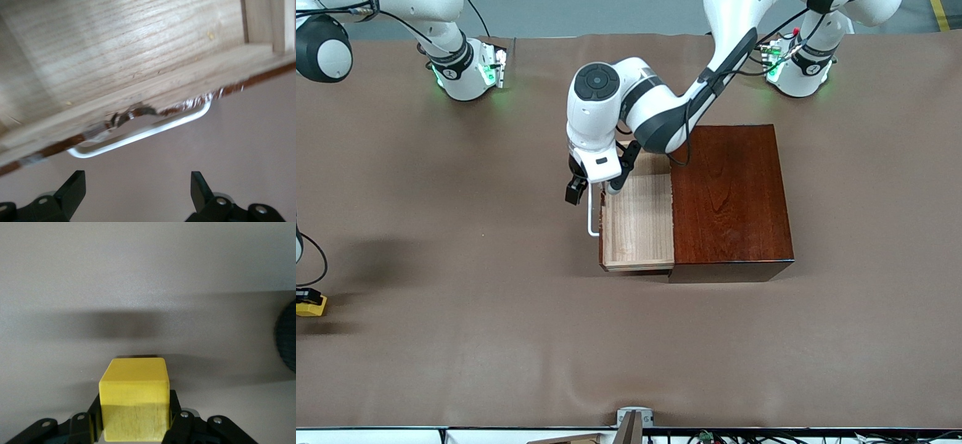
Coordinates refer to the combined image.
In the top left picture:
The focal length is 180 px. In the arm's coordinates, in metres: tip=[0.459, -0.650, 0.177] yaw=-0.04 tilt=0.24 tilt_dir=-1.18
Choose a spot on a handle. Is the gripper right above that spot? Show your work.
Handle: at (143, 134)
Spot straight below the gripper: (133, 116)
Error right in the picture: about 0.009 m
Error up in the picture: about 0.013 m (as if seen from straight overhead; perspective puts the point's pixel below the landing spot)
Picture right, in the arm's axes = (cos(yaw), sin(yaw)) = (cos(-0.04), sin(-0.04)) = (0.999, -0.040)
Picture up, in the arm's axes = (-sin(yaw), cos(yaw)) = (0.040, 0.999)
Move = error right * picture right + error up * picture up = 0.009 * (0.999, -0.040) + 0.013 * (0.040, 0.999) = (0.010, 0.013) m
Target = tip + move = (0.459, -0.650) + (0.010, 0.013) = (0.469, -0.637) m
Distance to move = sqrt(0.010^2 + 0.013^2) = 0.016 m
Lined up (within 0.02 m)? 0.016 < 0.02, so yes
